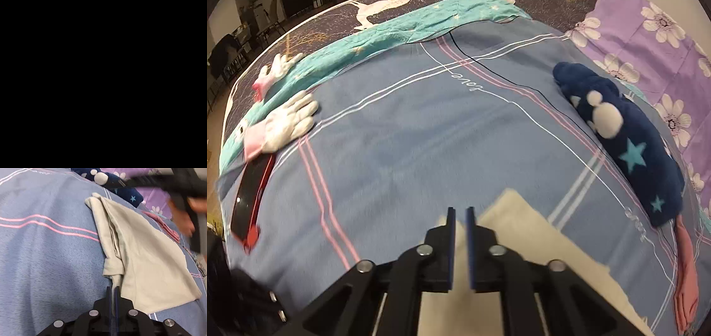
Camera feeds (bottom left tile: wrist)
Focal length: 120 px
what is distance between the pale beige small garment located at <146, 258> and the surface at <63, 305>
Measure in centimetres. 15.7 cm
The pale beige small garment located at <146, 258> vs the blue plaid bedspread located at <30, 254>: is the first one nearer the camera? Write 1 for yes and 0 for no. 0
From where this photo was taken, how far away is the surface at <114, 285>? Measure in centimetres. 13.3 cm
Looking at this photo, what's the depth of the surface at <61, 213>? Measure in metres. 0.173 m
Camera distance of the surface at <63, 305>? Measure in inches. 3.7 in
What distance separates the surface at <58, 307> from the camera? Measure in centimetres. 8.9 cm
